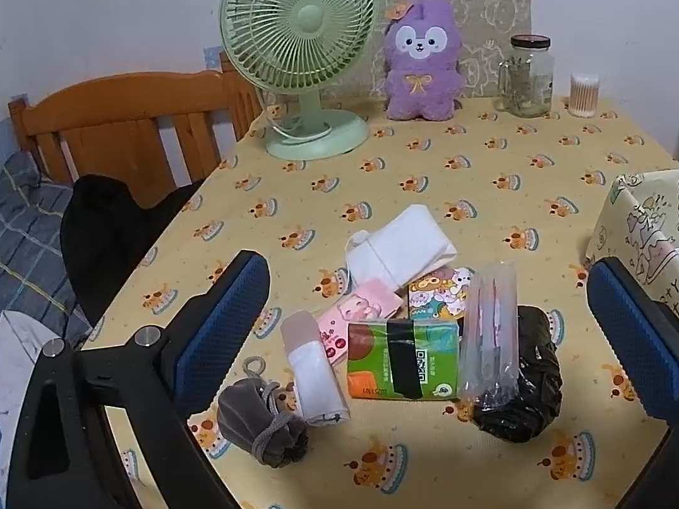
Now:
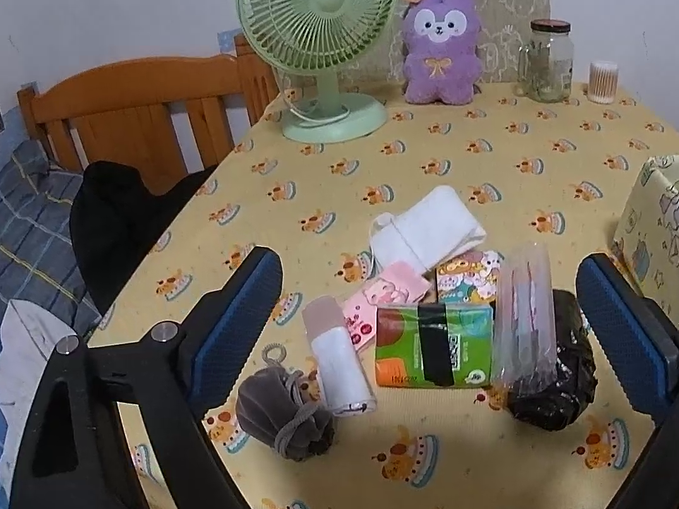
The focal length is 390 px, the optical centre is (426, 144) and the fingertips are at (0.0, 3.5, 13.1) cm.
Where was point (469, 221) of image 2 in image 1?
[441, 239]
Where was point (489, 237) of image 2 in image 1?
[460, 254]
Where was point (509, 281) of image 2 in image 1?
[476, 299]
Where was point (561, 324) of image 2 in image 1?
[526, 340]
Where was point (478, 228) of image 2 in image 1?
[449, 246]
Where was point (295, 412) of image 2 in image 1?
[271, 420]
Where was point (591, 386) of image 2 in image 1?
[556, 401]
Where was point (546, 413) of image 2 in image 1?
[510, 426]
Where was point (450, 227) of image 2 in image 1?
[423, 245]
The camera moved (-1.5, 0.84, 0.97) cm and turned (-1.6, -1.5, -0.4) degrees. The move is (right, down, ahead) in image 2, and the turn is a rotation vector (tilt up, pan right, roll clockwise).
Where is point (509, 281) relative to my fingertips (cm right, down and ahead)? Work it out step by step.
Same point in image 1: (476, 299)
Lens distortion: too large to triangulate
Depth by eye: about 24.1 cm
Right of the camera: about 5.4 cm
Down from the camera: about 9.1 cm
From the fingertips = (right, down, depth) - fingertips = (5.4, 9.1, 24.1) - (0.0, 3.5, 13.1) = (5.4, 5.6, 11.0) cm
Between the fingers? no
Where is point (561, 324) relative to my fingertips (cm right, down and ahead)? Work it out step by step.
Same point in image 1: (526, 340)
Lens distortion: too large to triangulate
Depth by eye: about 21.5 cm
Right of the camera: about 8.5 cm
Down from the camera: about 11.3 cm
From the fingertips = (right, down, depth) - fingertips = (8.5, 11.3, 21.5) - (0.0, 3.5, 13.1) = (8.5, 7.8, 8.4) cm
Between the fingers? no
